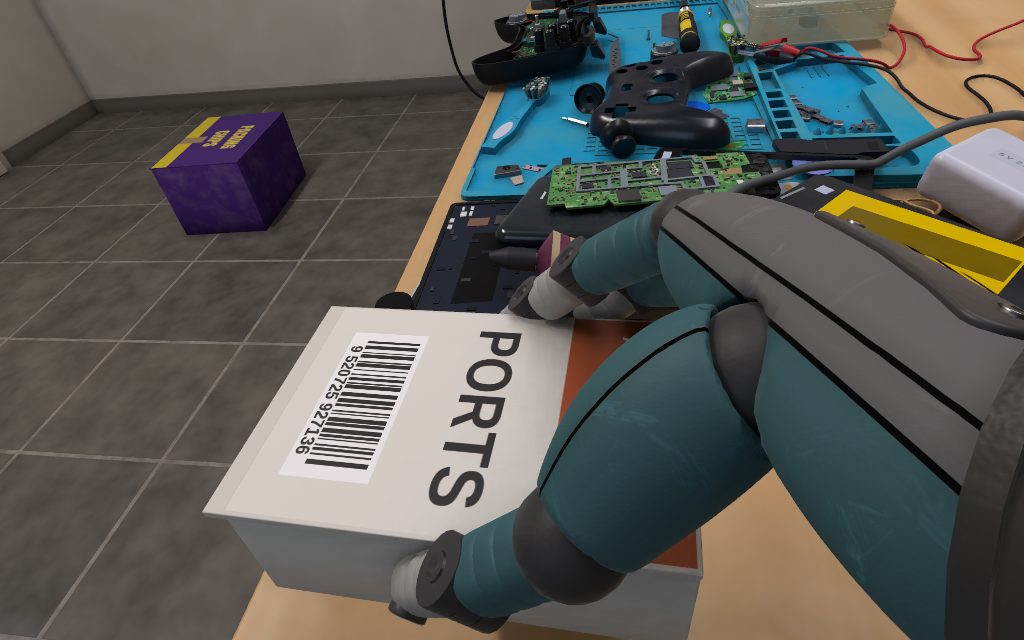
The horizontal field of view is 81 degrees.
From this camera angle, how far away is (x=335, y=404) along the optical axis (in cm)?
15.1

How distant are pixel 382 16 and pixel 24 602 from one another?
2333 millimetres

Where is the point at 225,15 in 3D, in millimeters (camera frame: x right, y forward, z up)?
(-1249, 2638, 1328)

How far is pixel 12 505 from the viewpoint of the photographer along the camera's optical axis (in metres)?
1.212

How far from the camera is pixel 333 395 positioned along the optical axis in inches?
6.02

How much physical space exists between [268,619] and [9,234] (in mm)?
2593

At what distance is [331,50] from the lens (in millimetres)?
2670

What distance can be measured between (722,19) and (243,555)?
1.099 metres

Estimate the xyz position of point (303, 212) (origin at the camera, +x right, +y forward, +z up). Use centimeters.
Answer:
(-69.2, 200.7, 35.7)

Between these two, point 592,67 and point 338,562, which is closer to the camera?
point 338,562

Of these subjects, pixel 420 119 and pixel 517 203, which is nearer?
pixel 517 203

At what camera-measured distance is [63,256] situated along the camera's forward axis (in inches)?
77.43

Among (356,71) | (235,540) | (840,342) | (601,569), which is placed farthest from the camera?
(356,71)

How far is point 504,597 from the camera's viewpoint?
0.098 meters

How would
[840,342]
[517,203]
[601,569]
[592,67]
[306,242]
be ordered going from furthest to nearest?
[306,242] > [592,67] > [517,203] > [601,569] > [840,342]

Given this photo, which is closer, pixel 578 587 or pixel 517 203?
pixel 578 587

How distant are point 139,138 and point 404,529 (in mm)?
3187

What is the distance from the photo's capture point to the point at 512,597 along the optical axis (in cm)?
9.7

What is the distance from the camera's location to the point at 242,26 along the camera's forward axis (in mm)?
2658

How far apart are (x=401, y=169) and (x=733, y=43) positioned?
1.760 m

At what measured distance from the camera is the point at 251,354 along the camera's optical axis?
4.867ft

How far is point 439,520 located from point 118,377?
165.2cm

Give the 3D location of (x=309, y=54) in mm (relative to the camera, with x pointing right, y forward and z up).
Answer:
(-903, 2697, 1184)
